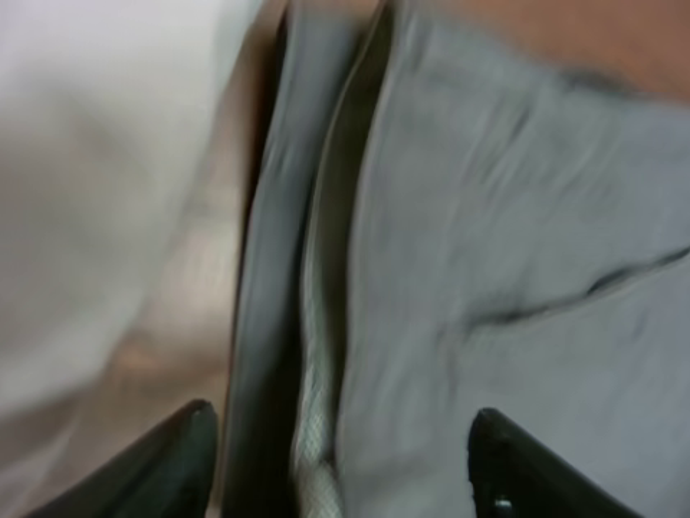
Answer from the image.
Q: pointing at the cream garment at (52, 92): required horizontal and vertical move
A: Shift 6.9 cm to the left and 6.0 cm up.
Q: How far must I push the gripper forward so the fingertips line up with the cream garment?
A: Close to 4.5 cm.
